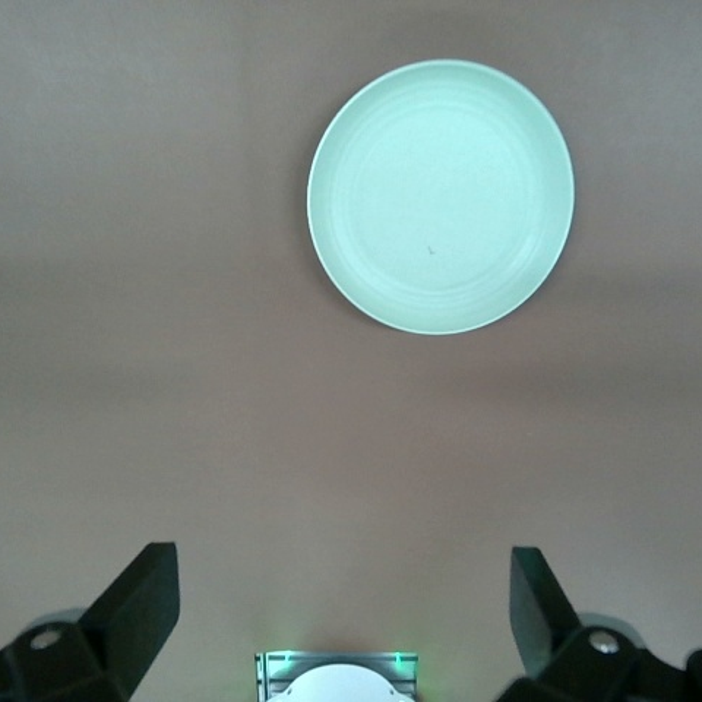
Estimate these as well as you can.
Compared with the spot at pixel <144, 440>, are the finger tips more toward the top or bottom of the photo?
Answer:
Bottom
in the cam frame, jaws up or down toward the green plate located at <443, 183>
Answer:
Up
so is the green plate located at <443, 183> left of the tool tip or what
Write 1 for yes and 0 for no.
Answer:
0
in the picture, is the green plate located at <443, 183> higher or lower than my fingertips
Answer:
Higher
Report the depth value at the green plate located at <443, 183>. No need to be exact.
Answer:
0.49m
